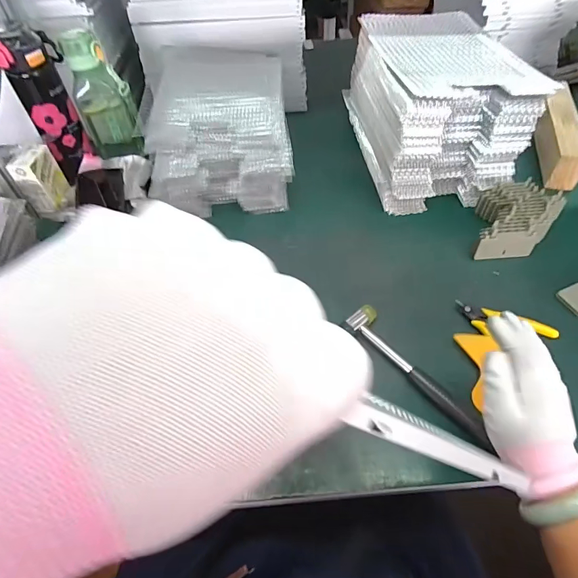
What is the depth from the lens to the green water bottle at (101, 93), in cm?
72.8
